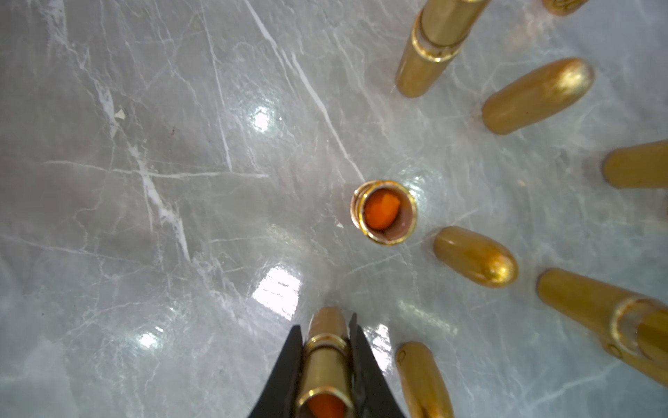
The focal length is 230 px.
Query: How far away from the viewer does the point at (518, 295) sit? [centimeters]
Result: About 11.6 centimeters from the camera.
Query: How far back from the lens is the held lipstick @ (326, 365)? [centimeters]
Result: Depth: 6.8 centimeters.
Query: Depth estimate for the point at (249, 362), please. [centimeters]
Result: Its depth is about 13.0 centimeters.
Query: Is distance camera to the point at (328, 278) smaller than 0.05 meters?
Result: no
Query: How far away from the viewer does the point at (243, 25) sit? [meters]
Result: The point at (243, 25) sits about 0.125 meters away.
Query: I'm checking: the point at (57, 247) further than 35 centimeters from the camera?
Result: no
